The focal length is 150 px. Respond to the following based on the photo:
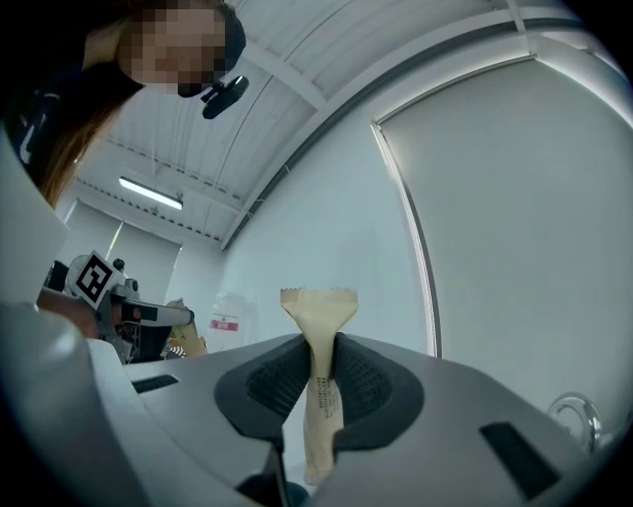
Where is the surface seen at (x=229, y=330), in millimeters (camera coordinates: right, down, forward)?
(-646, 568, 997)

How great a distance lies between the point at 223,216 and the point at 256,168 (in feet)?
4.674

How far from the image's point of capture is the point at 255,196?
2077 millimetres

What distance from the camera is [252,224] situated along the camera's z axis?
2.172 metres

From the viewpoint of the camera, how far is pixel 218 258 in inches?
140.00

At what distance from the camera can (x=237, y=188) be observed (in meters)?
2.170

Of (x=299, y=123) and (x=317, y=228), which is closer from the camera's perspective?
(x=317, y=228)

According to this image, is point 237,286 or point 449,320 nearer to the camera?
point 449,320

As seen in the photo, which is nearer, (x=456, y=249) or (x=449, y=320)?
(x=449, y=320)

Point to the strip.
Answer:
(319, 304)

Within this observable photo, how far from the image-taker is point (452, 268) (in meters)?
0.431

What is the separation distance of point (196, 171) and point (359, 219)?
2.587 metres

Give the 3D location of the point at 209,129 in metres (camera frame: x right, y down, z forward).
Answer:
(-1.260, -1.457, 1.322)

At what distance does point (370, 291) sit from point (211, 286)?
3.985m

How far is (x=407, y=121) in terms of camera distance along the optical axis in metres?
0.786

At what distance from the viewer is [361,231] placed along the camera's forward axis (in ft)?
1.821

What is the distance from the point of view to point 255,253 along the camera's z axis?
1.544 m

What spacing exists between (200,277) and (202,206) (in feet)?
5.723
